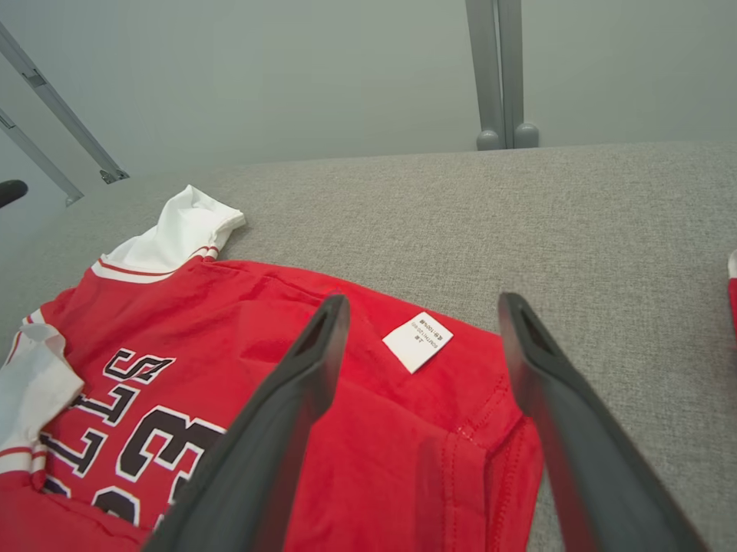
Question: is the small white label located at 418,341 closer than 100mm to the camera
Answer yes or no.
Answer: no

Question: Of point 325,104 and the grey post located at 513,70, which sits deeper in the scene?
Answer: Of point 325,104 and the grey post located at 513,70, the camera is farther from point 325,104.

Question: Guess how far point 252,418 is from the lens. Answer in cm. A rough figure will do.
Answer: The depth of point 252,418 is 7cm.

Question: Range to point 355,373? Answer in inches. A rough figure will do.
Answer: Looking through the camera, point 355,373 is about 8in away.

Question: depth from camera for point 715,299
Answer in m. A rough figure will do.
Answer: Looking through the camera, point 715,299 is about 0.17m away.

